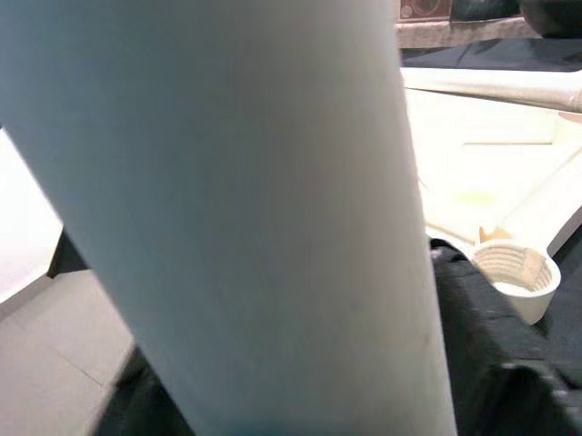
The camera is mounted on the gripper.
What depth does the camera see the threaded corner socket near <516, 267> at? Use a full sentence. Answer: From the lens, the threaded corner socket near <516, 267> is about 293 mm away.
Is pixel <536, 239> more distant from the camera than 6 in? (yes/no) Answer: Yes.
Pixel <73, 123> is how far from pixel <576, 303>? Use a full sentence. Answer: The distance separating pixel <576, 303> and pixel <73, 123> is roughly 353 mm.
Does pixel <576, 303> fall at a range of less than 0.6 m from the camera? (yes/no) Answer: Yes.
